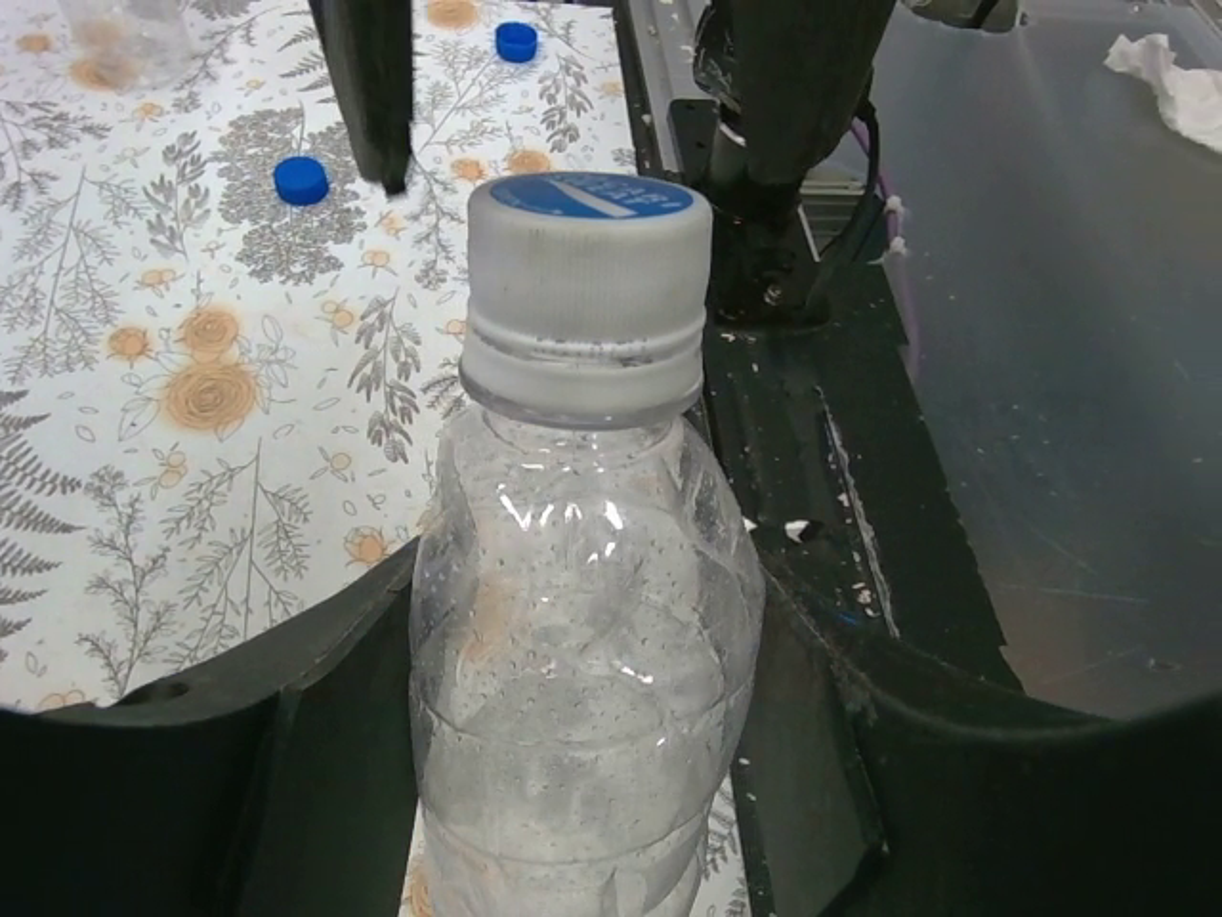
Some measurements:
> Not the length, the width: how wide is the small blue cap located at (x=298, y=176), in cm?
3.0
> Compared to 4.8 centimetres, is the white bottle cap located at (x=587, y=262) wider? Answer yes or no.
no
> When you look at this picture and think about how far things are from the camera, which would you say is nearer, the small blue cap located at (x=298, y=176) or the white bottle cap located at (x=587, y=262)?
white bottle cap
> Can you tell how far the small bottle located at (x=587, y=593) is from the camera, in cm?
9.8
